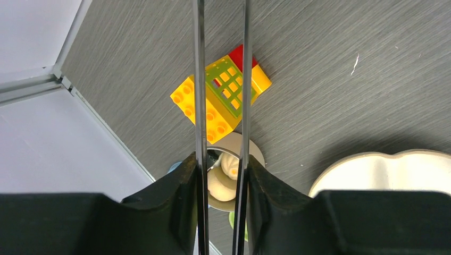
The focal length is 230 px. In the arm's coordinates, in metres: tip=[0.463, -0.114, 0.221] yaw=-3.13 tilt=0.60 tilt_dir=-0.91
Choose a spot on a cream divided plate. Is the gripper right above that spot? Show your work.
Cream divided plate: pixel (415, 169)
Spot straight below the gripper: (278, 90)
Offset right in the image ≈ 0.171 m
Offset up in the image ≈ -0.071 m
Image right, in the arm's axes = (cos(yaw), sin(yaw)) = (cos(-3.13), sin(-3.13)) = (-1.000, -0.012)
Image up, in the arm's axes = (-sin(yaw), cos(yaw)) = (0.012, -1.000)
Move = offset right × image right + offset up × image up = 0.171 × (-1.000, -0.012) + (-0.071) × (0.012, -1.000) = (-0.172, 0.069) m
Target = tip + move = (0.463, -0.114) + (-0.172, 0.069) = (0.291, -0.045) m
Distance to move = √((-0.172)² + 0.069²) = 0.185 m
Lined up (within 0.02 m)? 0.185 ≥ 0.02, so no
